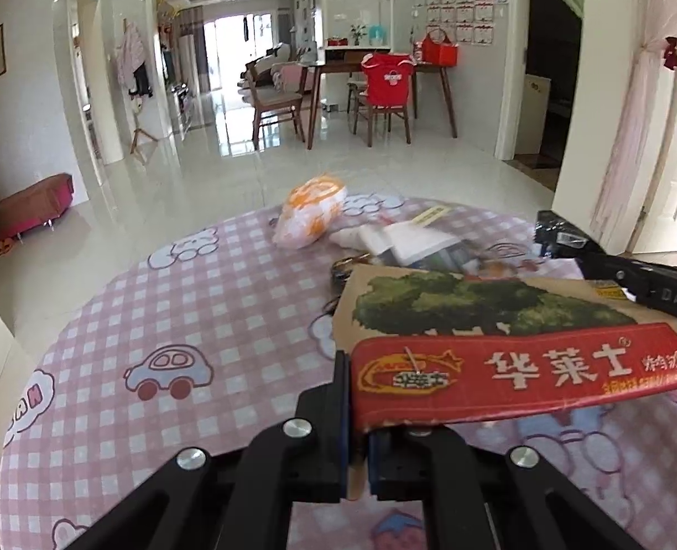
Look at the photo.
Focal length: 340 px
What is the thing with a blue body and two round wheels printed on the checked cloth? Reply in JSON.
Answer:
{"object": "cartoon car"}
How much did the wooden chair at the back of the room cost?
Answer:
Can't tell from the photo.
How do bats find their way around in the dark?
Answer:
Most bats use echolocation, making sounds and listening for the echoes.
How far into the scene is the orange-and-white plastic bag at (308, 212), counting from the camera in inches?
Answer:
10.9 in
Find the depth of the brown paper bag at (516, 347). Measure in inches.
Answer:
4.1 in
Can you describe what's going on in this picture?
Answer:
A black gripper holds red and tan printed packaging over a round table with a checked cloth, with a tiled living and dining area behind it.
